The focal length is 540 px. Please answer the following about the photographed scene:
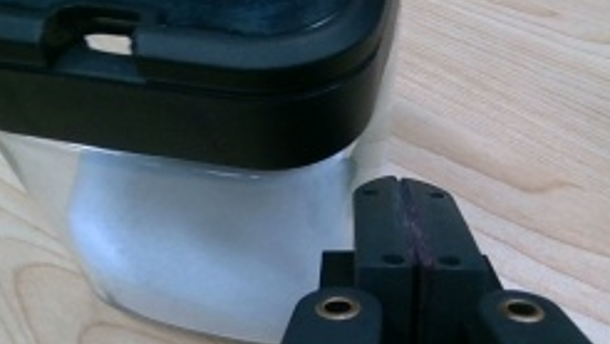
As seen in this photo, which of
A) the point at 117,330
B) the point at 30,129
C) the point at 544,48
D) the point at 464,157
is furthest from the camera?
the point at 544,48

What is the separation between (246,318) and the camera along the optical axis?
0.121 meters

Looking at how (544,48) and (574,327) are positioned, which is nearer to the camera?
(574,327)

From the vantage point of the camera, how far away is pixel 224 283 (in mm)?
123

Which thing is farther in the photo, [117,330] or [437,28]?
[437,28]

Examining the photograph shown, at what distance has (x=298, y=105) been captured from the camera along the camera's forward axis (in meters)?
0.079

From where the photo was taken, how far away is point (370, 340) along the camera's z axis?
65 mm

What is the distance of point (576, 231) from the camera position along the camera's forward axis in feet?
0.509

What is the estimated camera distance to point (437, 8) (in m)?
0.244

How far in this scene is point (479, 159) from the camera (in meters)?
0.178

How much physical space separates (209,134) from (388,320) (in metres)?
0.038

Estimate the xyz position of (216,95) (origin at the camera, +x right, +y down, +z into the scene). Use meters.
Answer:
(-0.012, -0.011, 0.079)

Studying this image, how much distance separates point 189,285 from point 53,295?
4.8 centimetres

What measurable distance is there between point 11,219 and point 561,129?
0.598 ft

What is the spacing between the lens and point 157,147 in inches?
3.43

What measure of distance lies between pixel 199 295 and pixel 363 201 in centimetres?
5.1

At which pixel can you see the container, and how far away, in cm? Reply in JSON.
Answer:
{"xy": [164, 82], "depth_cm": 8.0}

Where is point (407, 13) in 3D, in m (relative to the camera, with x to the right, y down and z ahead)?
(0.046, -0.070, 0.241)
